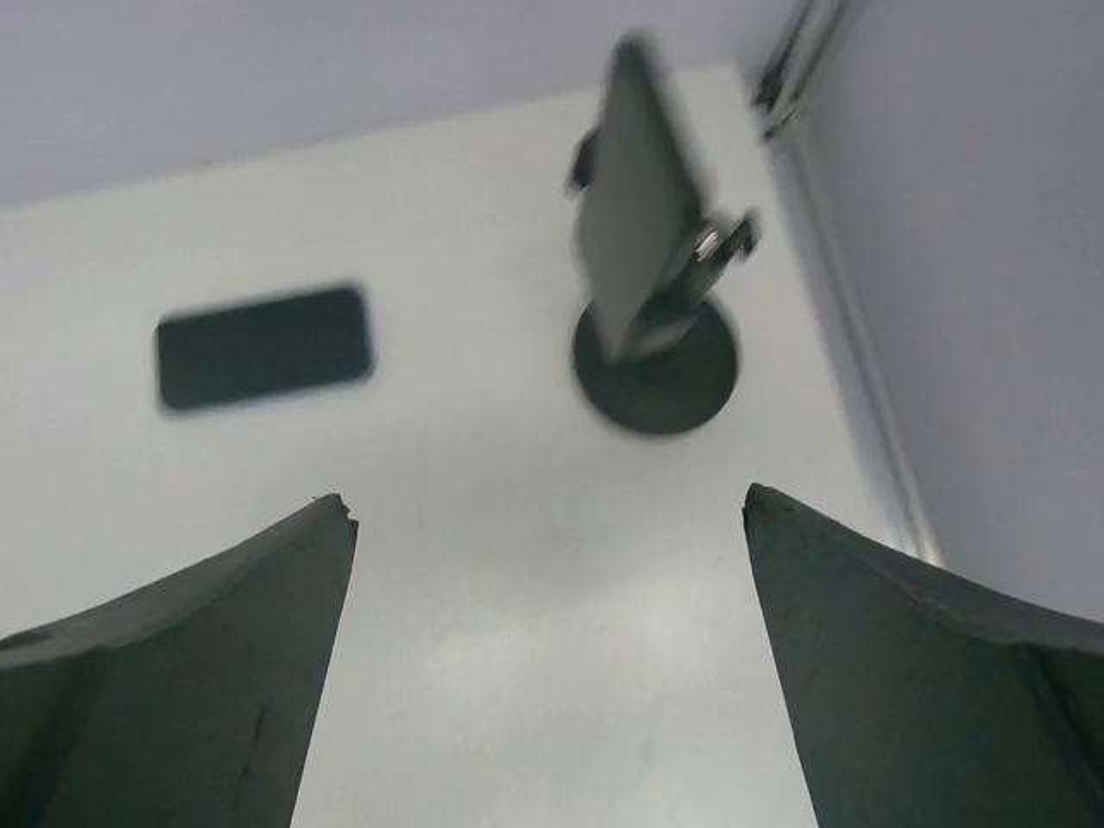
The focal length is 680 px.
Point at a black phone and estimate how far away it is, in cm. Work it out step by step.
Position in the image: (307, 340)
Endpoints: (159, 367), (368, 330)
Size in pixels = √((368 − 159)² + (367 − 330)²) = 212 px
True size ≈ 14.5 cm
Depth = focal length × true size ÷ size in pixels = 680 × 14.5 ÷ 212 = 46.5 cm
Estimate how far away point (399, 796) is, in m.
0.41
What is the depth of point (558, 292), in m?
0.47
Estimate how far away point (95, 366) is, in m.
0.46
